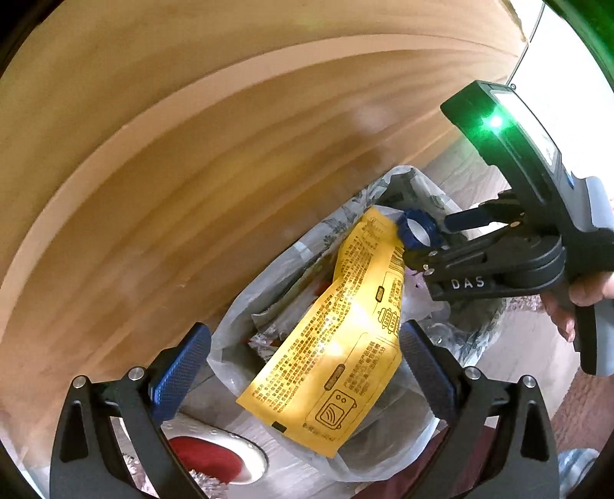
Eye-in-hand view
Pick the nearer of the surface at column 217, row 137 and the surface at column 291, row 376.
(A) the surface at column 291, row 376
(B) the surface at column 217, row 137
(B)

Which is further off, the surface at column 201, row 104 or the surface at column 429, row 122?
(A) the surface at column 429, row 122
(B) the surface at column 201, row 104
(A)

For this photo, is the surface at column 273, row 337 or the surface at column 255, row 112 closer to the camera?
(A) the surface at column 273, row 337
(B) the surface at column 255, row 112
(B)

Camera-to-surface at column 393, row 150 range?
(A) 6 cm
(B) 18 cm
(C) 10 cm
(B)

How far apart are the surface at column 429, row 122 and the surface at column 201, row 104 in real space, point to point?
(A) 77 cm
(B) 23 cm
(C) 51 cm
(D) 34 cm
(B)

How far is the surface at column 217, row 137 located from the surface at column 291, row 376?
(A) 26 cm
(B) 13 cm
(B)

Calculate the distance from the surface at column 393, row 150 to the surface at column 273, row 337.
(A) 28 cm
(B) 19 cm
(B)

